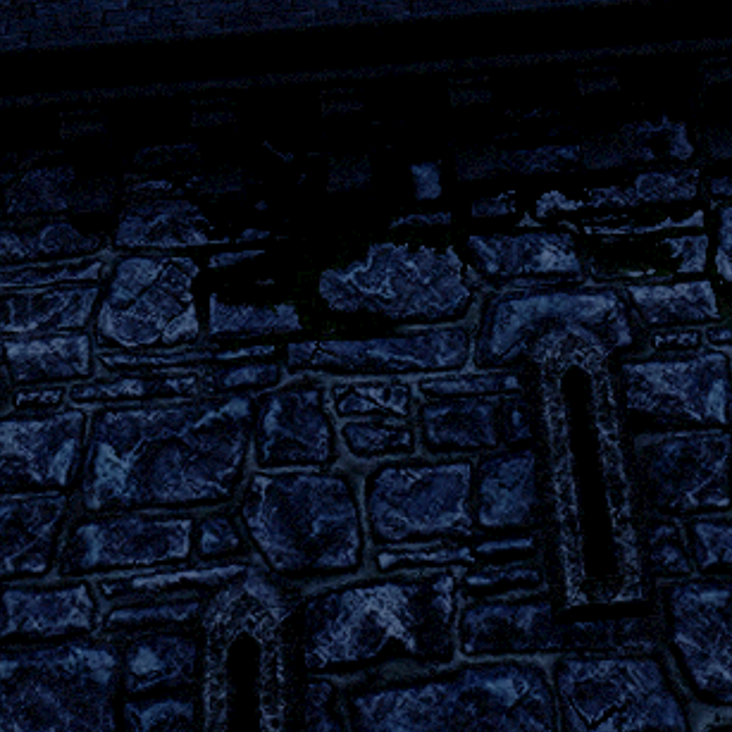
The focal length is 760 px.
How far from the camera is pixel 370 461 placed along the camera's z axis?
17.8 feet

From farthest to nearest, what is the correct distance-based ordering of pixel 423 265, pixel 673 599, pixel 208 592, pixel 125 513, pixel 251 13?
pixel 251 13 → pixel 423 265 → pixel 125 513 → pixel 208 592 → pixel 673 599

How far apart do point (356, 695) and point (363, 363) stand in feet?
7.67

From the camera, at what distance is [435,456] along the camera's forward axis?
211 inches

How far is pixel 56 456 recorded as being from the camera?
588 cm

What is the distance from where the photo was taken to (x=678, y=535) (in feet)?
15.7

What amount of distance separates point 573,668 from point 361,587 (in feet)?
4.92

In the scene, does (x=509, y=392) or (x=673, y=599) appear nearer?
(x=673, y=599)

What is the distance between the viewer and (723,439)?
16.4 ft

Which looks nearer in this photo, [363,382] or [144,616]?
[144,616]

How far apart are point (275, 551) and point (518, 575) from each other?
1.66 m

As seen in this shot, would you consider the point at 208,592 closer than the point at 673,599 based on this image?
No

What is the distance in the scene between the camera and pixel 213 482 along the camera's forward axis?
5574 millimetres

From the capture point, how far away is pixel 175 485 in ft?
18.4

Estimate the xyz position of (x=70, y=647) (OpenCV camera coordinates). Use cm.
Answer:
(-189, 188, 526)

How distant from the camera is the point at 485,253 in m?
5.98

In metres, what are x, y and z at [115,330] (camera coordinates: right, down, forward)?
(-1.80, -0.21, 6.26)

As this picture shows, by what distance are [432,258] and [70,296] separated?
9.09ft

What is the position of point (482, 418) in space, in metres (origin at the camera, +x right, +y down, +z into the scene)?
(0.85, 0.39, 5.40)

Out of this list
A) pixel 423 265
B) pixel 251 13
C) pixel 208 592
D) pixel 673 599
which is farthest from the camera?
pixel 251 13

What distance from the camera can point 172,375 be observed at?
600 centimetres

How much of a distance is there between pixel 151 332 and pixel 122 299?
38cm

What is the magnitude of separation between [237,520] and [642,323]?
3244mm
